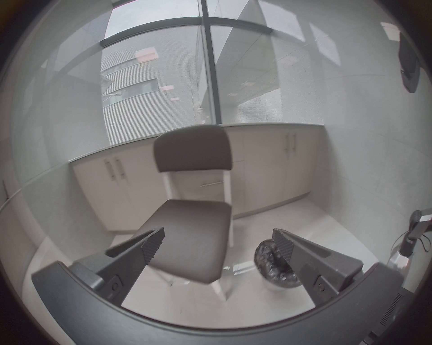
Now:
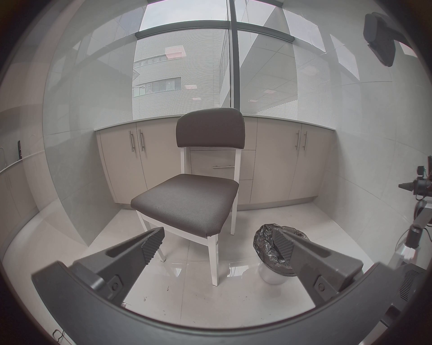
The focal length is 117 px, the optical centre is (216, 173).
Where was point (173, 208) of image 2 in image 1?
[169, 256]
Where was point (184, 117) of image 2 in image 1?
[161, 138]
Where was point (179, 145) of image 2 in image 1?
[160, 171]
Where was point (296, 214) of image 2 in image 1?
[291, 213]
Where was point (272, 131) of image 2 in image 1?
[260, 138]
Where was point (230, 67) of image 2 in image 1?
[206, 66]
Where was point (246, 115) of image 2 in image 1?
[230, 125]
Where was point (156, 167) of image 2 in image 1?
[141, 193]
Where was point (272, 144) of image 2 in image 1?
[261, 151]
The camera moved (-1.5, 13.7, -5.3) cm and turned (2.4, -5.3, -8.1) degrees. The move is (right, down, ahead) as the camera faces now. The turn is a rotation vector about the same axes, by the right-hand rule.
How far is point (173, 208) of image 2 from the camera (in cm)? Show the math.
Match in image 1: (169, 256)
Lens distortion: too large to triangulate
Estimated depth ≈ 35.7 cm
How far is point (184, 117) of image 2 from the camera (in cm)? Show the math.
Match in image 1: (161, 138)
Lens distortion: too large to triangulate
Estimated depth ≈ 59.6 cm
